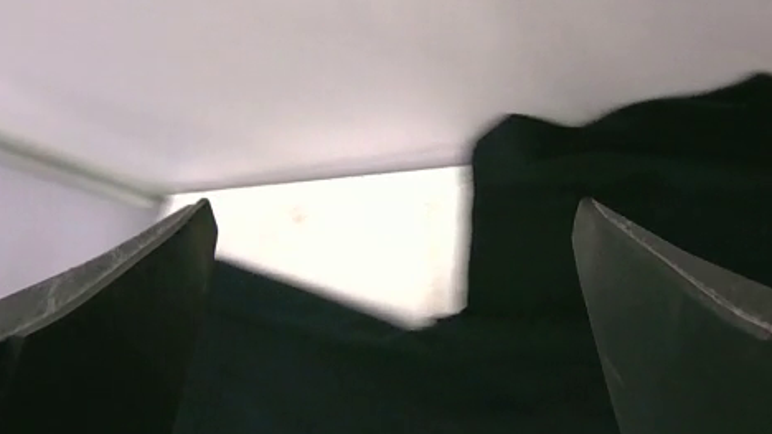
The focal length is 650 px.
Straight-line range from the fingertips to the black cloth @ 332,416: 0.277 m.
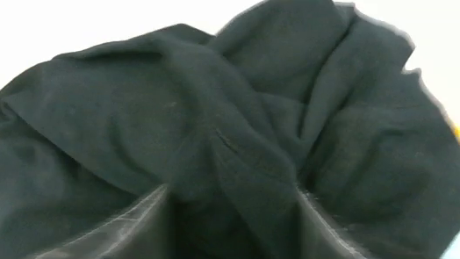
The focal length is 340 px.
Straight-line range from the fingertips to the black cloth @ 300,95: 0.056 m.
